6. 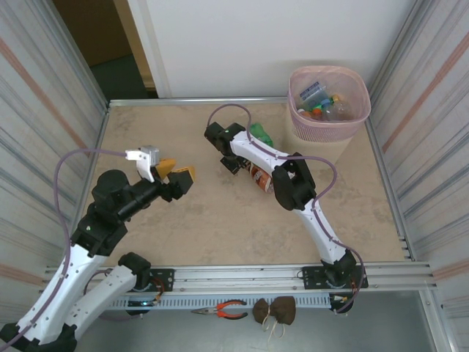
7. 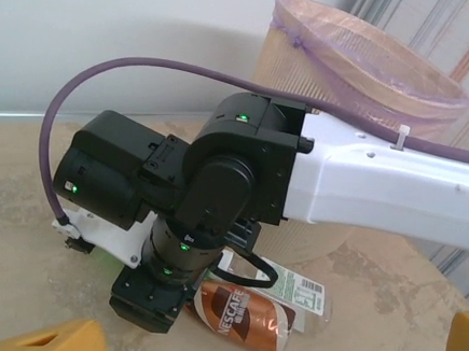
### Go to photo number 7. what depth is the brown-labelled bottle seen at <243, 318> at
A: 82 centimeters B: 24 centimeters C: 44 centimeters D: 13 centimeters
C

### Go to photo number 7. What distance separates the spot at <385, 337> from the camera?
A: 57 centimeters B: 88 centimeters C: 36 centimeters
A

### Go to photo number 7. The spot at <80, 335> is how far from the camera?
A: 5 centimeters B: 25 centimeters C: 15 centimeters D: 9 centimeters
D

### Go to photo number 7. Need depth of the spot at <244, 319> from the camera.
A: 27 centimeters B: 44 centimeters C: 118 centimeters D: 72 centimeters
B

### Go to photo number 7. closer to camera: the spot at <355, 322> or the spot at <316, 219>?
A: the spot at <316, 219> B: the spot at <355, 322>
A

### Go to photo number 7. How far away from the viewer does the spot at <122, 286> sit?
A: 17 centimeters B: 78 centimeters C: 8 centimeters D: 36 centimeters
D

